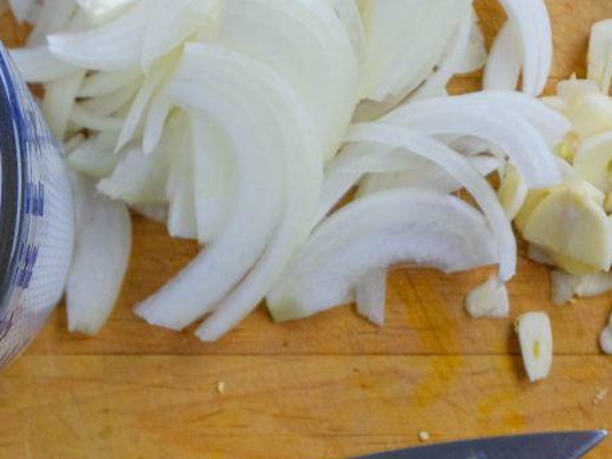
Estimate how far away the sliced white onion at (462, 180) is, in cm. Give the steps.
Edge pixels: (359, 128), (515, 272)
Real span: about 5.0 cm
Apparent span = sqrt((515 - 359)^2 + (272 - 128)^2) = 212 px
Focal length: about 1810 px
Distance = focal length * real span / apparent span = 1810 * 5.0 / 212 = 42.7 cm
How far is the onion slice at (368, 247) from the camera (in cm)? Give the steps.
Edge pixels: (268, 310), (473, 207)
Real span: about 5.5 cm
Apparent span = sqrt((473 - 268)^2 + (310 - 207)^2) = 229 px
Distance = focal length * real span / apparent span = 1810 * 5.5 / 229 = 43.5 cm
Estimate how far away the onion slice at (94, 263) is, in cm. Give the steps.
Edge pixels: (88, 180), (79, 334)
Real span: about 3.7 cm
Apparent span = sqrt((88 - 79)^2 + (334 - 180)^2) = 154 px
Distance = focal length * real span / apparent span = 1810 * 3.7 / 154 = 43.5 cm
